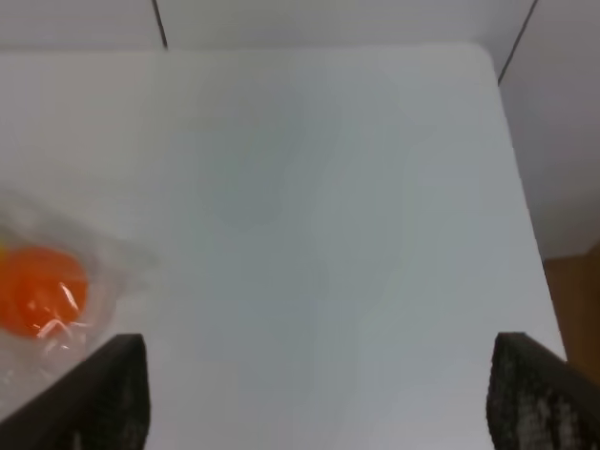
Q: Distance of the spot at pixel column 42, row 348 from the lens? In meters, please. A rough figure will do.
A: 0.50
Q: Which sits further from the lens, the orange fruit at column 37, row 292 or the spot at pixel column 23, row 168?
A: spot at pixel column 23, row 168
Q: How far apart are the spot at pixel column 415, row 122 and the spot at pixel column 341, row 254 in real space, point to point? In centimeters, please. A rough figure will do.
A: 18
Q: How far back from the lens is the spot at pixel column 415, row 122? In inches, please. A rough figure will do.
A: 25
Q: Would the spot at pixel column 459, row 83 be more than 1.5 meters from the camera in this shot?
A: No.
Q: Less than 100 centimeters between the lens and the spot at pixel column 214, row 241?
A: Yes.
